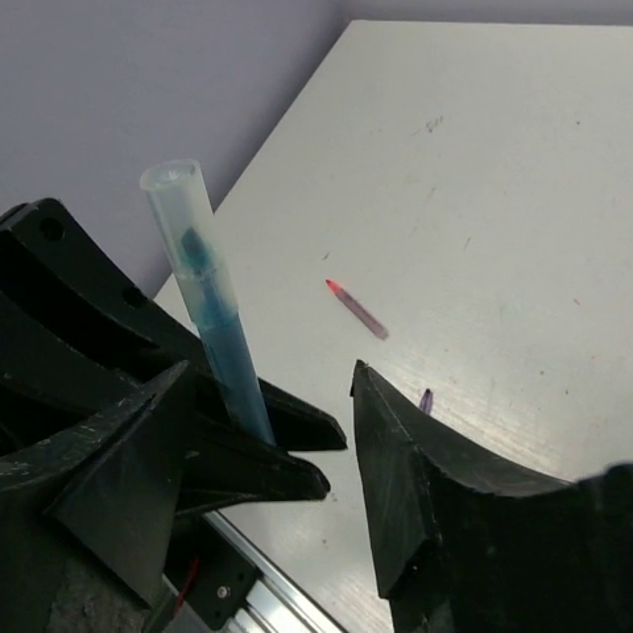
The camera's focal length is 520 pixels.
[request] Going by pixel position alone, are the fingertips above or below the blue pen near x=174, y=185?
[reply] below
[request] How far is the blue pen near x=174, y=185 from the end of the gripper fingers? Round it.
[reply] 7 centimetres
